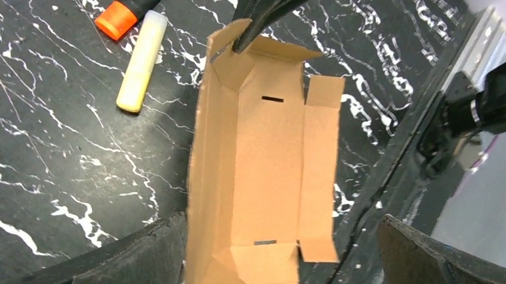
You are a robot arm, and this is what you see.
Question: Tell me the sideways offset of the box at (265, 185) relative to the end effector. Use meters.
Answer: 0.022 m left

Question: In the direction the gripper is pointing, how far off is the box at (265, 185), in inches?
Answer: 6.6 in

